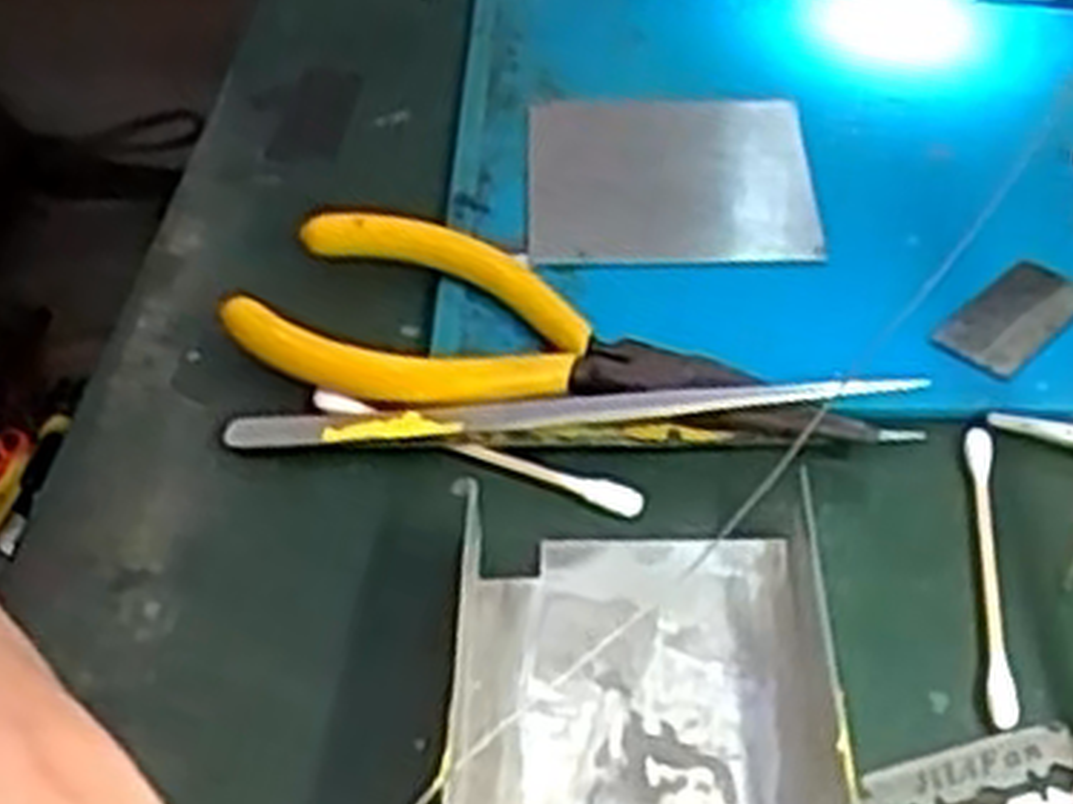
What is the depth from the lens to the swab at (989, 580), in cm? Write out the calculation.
Edges: (980, 424), (1004, 732)
Actual size parallel to the image plane: about 5.7 cm
Apparent size = sqrt((1004 - 980)^2 + (732 - 424)^2) = 309 px
Focal length: about 1660 px
Distance from the camera = focal length * actual size / apparent size = 1660 * 5.7 / 309 = 30.6 cm
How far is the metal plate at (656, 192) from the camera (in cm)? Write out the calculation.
Edges: (527, 183), (814, 181)
Actual size parallel to the image plane: about 6.8 cm
Apparent size = sqrt((814 - 527)^2 + (183 - 181)^2) = 287 px
Distance from the camera = focal length * actual size / apparent size = 1660 * 6.8 / 287 = 39.3 cm
